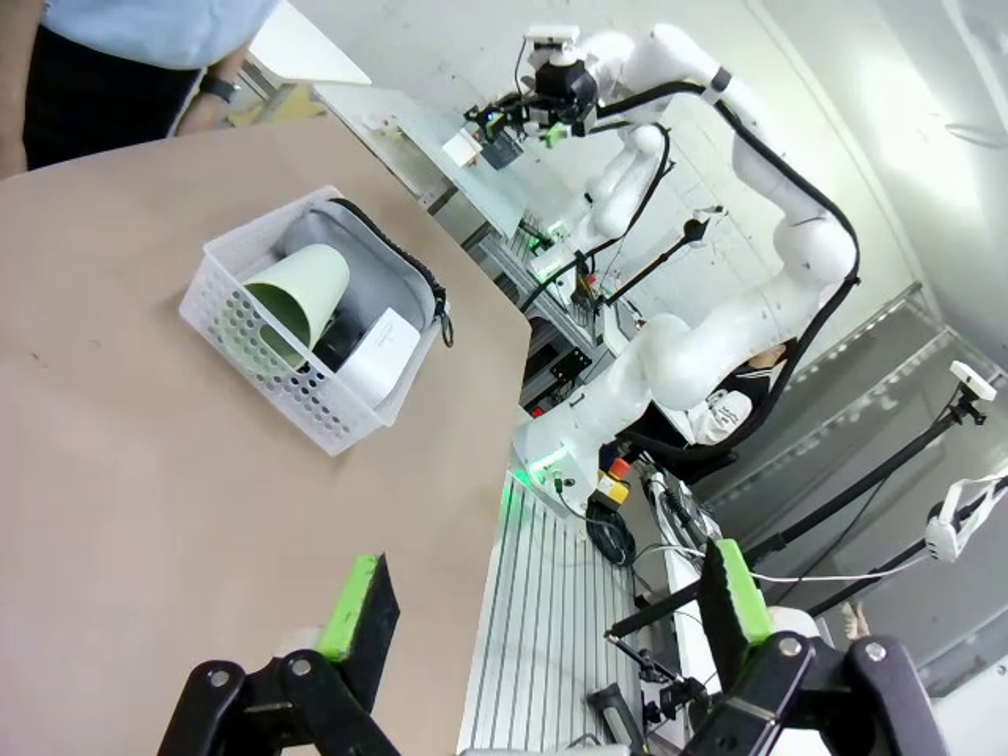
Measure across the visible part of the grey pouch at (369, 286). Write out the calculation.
True span ~ 10.3 cm
Endpoints: (339, 317), (404, 252)
Span in the image = sqrt((404 - 339)**2 + (317 - 252)**2) = 92 px
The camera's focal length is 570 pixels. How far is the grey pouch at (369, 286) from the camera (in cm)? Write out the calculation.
Distance = focal length * true span / span in the image = 570 * 10.3 / 92 = 63.8 cm
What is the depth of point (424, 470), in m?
0.595
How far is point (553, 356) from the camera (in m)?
2.493
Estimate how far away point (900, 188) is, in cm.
259.6
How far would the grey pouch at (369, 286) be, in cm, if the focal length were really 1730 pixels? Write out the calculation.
Distance = focal length * true span / span in the image = 1730 * 10.3 / 92 = 193.7 cm
